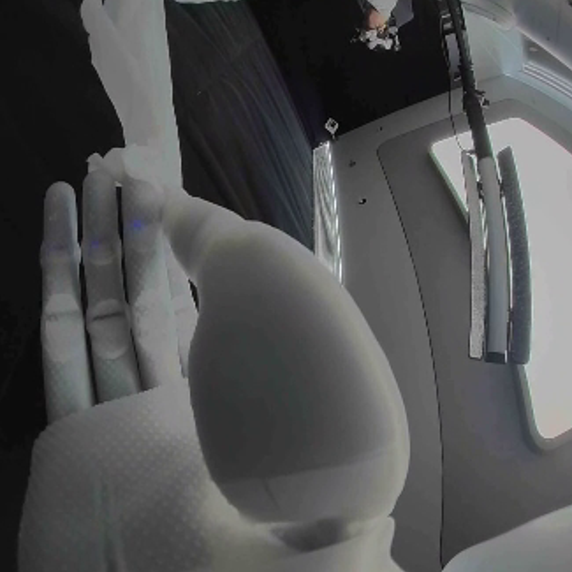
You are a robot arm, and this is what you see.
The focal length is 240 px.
Point (384,273) and point (423,358): which one is nearer to the camera?

Point (423,358)

Please verify whether the lens is less than 1 m from point (386,125). (yes/no)

No

How far off is point (345,111) from whoever took this picture? [metres] No need to be exact.

2.6 m

How far are point (345,111) and point (368,73) from each other? [metres] No need to be exact.

0.5 m

How much is the distance from point (386,125) to point (423,358)? [metres] No need to be exact.

2.1 m

distance camera point (405,104)
[metres] No need to be exact.

2.4 m

Depth reading at point (198,58)? [metres] No need to be exact.

0.8 m

